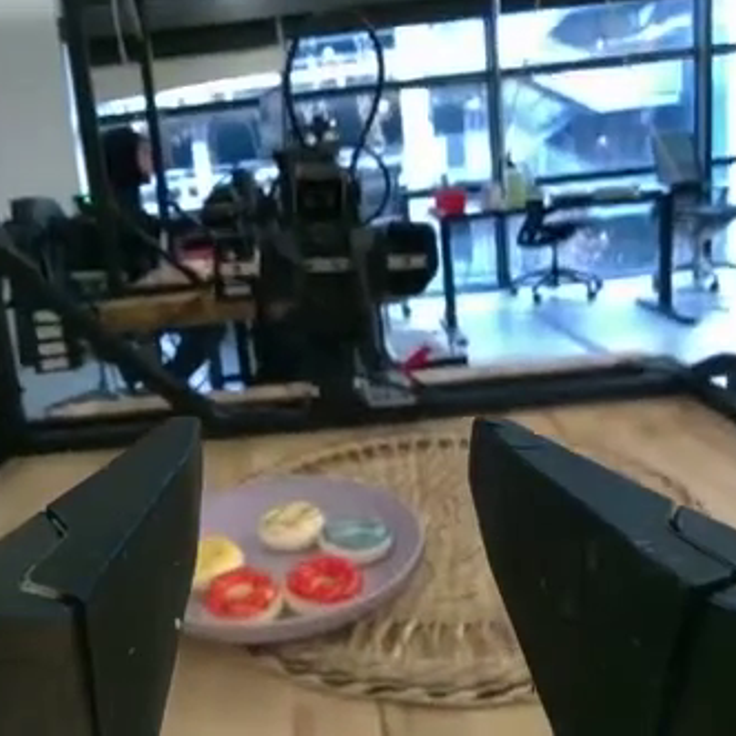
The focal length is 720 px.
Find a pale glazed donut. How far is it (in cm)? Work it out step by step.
Position in the image: (293, 522)
Edges: (258, 526), (322, 526)
Apparent size = 322 − 258 = 64 px
Actual size ≈ 4.7 cm
Depth = focal length × actual size / apparent size = 720 × 4.7 / 64 = 52.9 cm
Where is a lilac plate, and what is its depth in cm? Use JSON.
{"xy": [346, 499], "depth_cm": 54.7}
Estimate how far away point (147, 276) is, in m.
2.31
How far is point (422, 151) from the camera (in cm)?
443.4
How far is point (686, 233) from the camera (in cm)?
425.9
